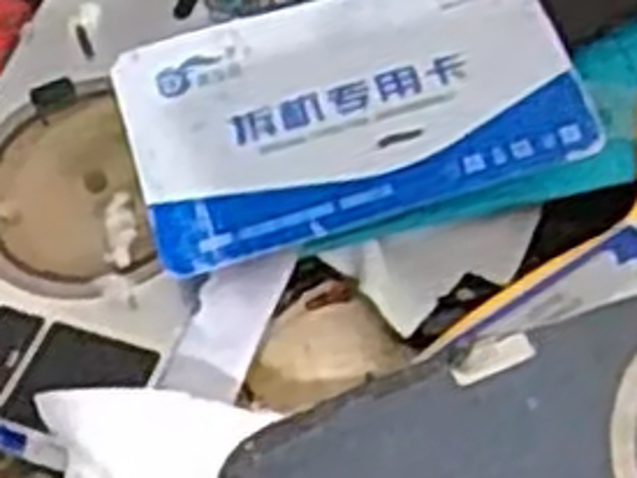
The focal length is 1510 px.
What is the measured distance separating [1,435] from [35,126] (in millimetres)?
69

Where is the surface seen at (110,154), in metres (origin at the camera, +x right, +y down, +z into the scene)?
(-0.042, -0.017, 0.303)

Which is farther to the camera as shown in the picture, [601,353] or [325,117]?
[325,117]

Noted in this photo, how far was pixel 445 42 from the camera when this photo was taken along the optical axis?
30.1 cm

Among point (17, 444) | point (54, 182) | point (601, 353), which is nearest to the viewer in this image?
point (601, 353)

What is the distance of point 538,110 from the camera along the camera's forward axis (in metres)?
0.290

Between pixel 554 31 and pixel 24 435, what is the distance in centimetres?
13.0

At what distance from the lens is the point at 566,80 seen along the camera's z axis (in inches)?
11.56

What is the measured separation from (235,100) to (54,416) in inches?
2.89

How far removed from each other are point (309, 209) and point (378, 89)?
0.099ft

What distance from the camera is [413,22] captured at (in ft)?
0.998

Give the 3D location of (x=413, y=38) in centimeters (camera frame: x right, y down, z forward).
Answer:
(1.9, -4.0, 30.1)

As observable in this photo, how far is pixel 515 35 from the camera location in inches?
11.88

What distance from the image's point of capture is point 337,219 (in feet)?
0.925

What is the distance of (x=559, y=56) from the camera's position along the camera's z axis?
30.0 cm

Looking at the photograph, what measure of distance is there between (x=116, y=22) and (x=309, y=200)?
0.230 feet

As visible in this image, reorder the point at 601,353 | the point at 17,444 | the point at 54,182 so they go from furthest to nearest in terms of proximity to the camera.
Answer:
the point at 54,182
the point at 17,444
the point at 601,353

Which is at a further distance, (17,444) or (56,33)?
(56,33)

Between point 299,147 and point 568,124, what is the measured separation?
0.051 meters

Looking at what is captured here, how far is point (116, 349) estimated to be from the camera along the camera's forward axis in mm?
281

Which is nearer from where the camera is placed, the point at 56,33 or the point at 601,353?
the point at 601,353

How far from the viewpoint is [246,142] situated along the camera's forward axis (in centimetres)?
29.1

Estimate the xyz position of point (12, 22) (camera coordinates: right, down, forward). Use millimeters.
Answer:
(-67, -47, 328)
